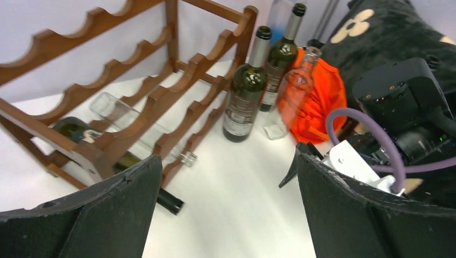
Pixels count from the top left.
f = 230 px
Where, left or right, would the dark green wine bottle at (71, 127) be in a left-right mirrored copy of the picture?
Right

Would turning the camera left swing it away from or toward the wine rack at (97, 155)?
Toward

